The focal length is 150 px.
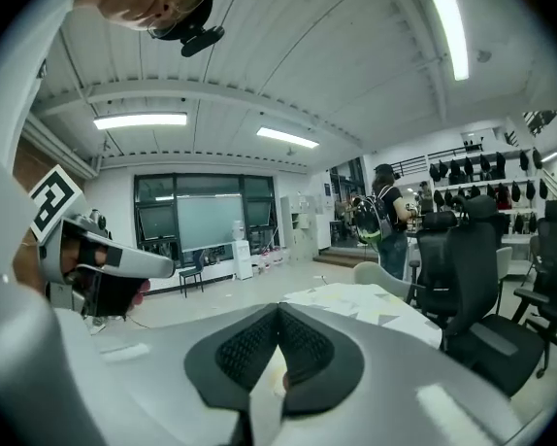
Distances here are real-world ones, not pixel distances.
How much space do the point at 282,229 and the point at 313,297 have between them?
11.078 feet

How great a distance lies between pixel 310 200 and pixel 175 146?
3498mm

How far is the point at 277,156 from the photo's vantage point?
3.702 meters

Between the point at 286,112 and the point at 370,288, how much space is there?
2.359m

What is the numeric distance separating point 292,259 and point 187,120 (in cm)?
369.0

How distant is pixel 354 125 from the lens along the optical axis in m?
2.432

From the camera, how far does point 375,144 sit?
2.864 meters

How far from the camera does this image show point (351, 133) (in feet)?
8.920

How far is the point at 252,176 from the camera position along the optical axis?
159.36 inches

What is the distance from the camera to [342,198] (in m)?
5.737

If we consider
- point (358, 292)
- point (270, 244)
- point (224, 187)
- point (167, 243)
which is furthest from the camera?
point (270, 244)

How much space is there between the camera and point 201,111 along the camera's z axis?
172.9 centimetres

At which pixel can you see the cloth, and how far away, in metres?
[376,308], 0.490 metres

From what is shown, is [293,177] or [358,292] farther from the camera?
[293,177]

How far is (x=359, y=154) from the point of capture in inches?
127.80

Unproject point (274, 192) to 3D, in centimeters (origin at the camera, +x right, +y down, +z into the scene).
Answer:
(-12.8, -88.5, 426.5)

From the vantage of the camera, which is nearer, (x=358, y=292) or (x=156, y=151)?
(x=358, y=292)

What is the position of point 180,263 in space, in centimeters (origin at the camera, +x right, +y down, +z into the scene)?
(-224.4, 90.9, 290.1)
